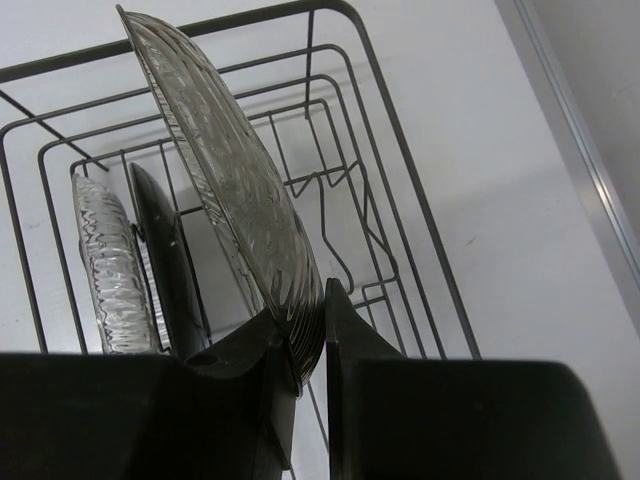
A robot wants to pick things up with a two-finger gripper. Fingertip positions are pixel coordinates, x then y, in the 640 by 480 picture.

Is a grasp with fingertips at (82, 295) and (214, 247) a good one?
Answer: Yes

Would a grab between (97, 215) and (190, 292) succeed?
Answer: No

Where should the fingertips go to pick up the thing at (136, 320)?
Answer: [[83, 276], [201, 231]]

